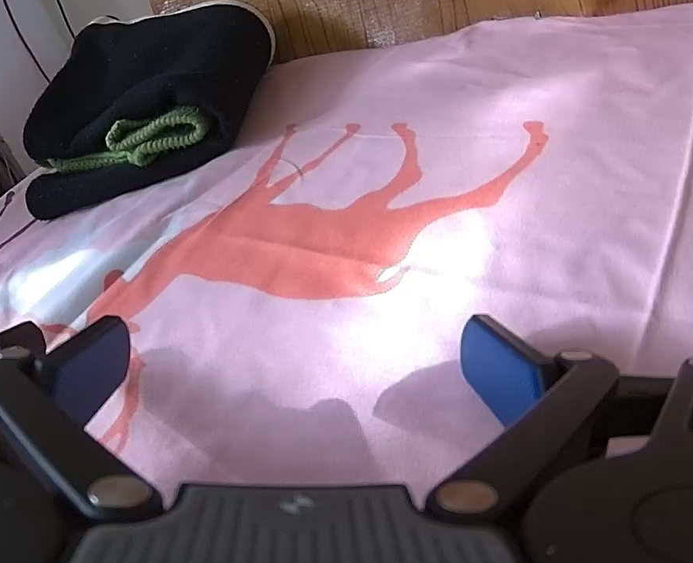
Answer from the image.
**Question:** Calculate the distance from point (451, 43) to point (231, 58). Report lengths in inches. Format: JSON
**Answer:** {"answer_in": 6.0}

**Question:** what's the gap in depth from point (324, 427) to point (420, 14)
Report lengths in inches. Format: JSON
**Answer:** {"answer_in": 9.3}

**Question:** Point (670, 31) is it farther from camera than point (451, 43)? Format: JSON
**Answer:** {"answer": false}

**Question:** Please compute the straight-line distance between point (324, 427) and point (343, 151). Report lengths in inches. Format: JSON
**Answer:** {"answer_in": 6.9}

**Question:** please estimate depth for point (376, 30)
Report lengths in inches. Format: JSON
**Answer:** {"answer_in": 17.4}

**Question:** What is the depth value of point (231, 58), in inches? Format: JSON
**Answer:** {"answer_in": 15.4}

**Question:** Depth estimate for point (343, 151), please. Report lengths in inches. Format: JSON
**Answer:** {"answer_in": 12.4}

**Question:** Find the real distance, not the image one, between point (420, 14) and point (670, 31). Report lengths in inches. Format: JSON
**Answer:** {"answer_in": 7.6}

